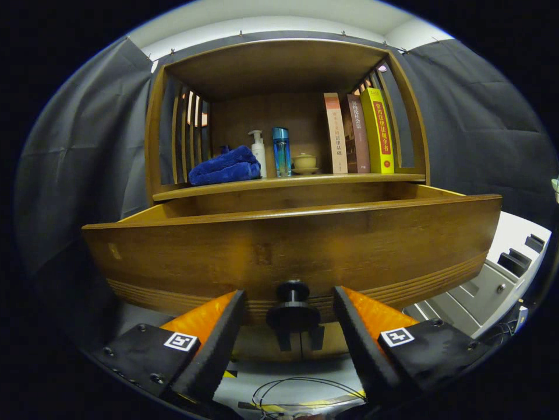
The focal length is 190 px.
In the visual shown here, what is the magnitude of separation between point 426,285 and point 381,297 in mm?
63

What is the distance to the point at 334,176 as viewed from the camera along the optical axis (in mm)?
311

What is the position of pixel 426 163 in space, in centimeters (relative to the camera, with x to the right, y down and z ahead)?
(29.6, -11.3, 29.2)

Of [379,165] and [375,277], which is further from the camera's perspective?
[379,165]

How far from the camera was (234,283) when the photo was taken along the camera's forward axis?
157mm

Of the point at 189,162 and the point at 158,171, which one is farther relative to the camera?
the point at 189,162

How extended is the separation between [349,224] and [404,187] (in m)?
0.302

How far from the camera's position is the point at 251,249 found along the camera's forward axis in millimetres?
148

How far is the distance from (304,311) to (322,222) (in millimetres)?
78

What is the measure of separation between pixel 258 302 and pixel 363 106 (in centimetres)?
58.4

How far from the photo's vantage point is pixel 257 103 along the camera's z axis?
2.044 feet

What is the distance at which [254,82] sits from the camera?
0.502m

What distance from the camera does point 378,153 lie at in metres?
0.428

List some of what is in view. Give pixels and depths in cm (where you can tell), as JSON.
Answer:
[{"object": "countertop", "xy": [289, 182], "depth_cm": 32.0}, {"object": "small cup", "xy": [305, 161], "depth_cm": 57.9}, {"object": "pump bottle", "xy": [258, 153]}, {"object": "cabinet", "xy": [289, 105], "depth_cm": 62.1}, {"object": "knob", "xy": [292, 306]}, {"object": "blue cloth", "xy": [226, 165], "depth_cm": 46.8}]

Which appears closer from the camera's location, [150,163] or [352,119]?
[150,163]

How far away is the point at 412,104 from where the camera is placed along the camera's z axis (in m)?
0.267

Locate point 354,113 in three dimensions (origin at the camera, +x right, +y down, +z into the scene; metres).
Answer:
(0.214, -0.323, 0.455)

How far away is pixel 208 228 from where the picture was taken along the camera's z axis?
0.145 meters
